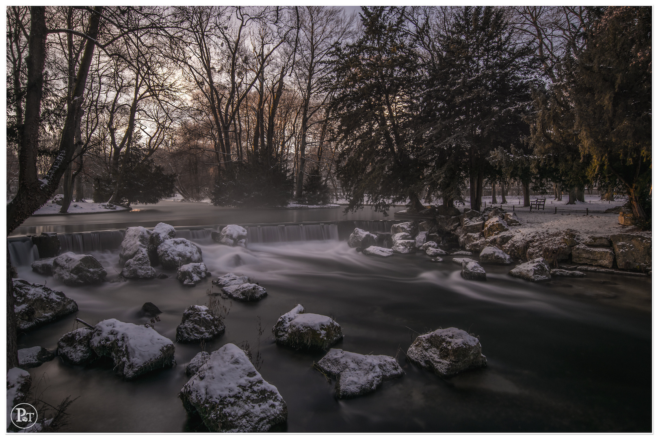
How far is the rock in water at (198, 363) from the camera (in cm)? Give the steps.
Edges: (207, 352), (186, 374)
True size: about 35.1 cm
Size in the image = sqrt((207 - 186)^2 + (374 - 352)^2) = 30 px
Focal length: about 310 px
Depth = focal length * true size / size in the image = 310 * 35.1 / 30 = 362.7 cm
